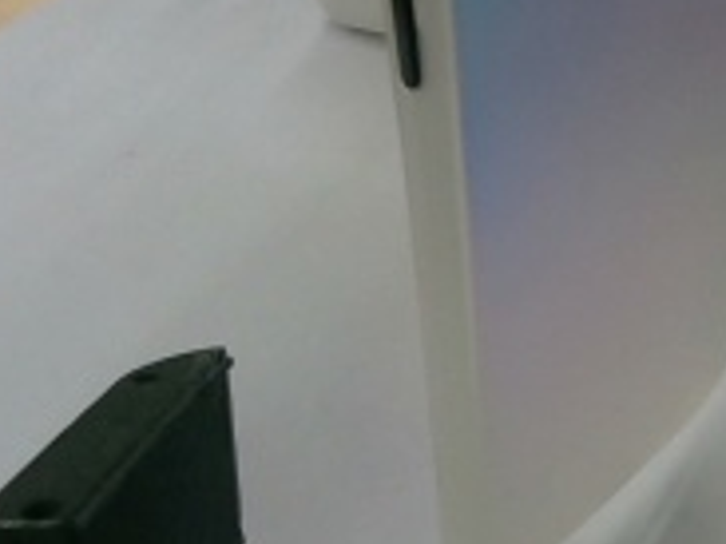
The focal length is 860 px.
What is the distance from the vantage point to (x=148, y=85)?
0.351 meters

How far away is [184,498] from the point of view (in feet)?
0.281

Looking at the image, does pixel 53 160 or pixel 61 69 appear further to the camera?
pixel 61 69

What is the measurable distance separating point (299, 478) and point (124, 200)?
0.133 m

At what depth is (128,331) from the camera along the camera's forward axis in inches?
10.19

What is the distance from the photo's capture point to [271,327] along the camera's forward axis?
0.817 feet

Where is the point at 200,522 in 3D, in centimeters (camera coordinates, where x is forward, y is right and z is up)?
(8.9, -1.6, -2.6)

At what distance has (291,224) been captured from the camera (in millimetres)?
279

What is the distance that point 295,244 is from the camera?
27.2 cm

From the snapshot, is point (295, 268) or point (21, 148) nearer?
point (295, 268)

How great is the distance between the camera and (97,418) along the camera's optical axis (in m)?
0.085

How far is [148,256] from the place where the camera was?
28.1 cm

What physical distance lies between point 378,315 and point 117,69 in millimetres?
181

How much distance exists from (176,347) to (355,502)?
7.6 centimetres

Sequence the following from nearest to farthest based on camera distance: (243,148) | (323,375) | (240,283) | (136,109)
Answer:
(323,375), (240,283), (243,148), (136,109)

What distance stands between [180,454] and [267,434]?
14.0cm

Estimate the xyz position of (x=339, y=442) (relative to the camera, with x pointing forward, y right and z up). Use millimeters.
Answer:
(217, -6, -43)
